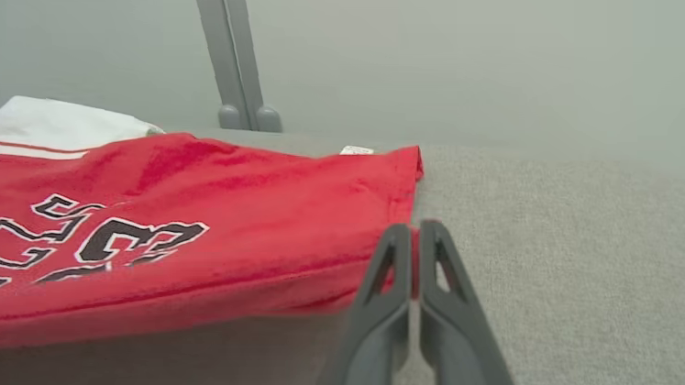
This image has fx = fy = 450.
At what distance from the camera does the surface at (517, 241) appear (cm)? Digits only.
32.0
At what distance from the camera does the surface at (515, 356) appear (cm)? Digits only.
24.5
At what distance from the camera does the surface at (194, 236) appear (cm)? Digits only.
30.5
